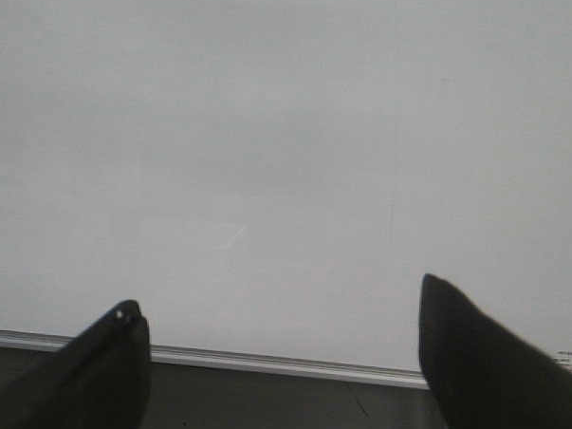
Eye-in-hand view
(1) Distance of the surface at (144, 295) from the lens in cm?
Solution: It's 38.7 centimetres away.
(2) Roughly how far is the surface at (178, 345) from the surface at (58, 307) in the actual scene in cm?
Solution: They're about 10.6 centimetres apart.
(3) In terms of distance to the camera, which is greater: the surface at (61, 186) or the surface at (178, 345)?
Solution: I think the surface at (178, 345).
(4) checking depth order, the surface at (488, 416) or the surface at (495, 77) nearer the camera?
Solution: Closer: the surface at (488, 416)
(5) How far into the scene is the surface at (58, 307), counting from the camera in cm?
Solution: Somewhere near 39.8 centimetres.
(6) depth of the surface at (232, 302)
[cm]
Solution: Approximately 38.5 centimetres.
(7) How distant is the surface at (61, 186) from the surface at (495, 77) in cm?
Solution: Around 31.2 centimetres.
